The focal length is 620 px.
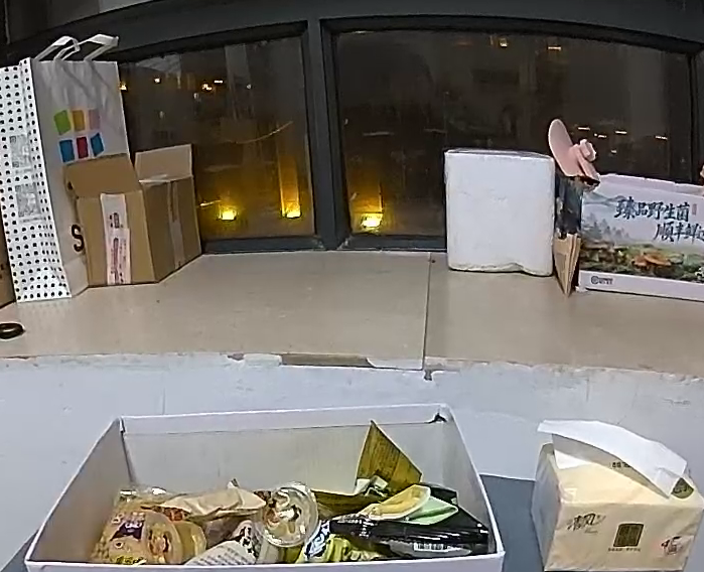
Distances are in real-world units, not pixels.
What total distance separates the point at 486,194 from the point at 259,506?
620 millimetres

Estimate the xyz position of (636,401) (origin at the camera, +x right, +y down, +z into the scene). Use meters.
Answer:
(0.278, 0.096, 0.552)

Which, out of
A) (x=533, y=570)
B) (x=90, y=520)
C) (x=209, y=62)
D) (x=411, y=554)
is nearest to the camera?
(x=411, y=554)

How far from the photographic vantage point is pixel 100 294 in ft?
2.909

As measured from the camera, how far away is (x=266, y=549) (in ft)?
1.292

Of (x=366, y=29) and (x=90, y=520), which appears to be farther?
(x=366, y=29)

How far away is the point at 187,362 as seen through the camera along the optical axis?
0.610 metres

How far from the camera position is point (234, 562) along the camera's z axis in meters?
0.357

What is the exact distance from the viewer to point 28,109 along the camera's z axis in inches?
32.40

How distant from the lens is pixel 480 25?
3.267 ft

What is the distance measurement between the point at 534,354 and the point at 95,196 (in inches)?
26.97

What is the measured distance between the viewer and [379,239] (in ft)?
3.657

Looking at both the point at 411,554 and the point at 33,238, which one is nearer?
the point at 411,554

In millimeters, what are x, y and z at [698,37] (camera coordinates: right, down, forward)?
(606, -474, 908)

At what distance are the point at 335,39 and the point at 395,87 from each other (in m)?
0.133

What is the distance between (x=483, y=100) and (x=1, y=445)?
0.925 m

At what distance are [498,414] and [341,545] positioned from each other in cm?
25.9

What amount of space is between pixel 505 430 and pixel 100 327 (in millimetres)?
492

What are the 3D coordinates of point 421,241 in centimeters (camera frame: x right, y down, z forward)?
(12.2, -8.2, 109.4)

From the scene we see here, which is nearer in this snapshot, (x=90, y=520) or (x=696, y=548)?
(x=90, y=520)

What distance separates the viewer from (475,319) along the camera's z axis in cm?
69.8

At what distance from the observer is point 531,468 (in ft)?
1.918

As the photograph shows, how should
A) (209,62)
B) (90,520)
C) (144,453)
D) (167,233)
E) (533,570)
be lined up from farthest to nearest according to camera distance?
(209,62), (167,233), (144,453), (533,570), (90,520)
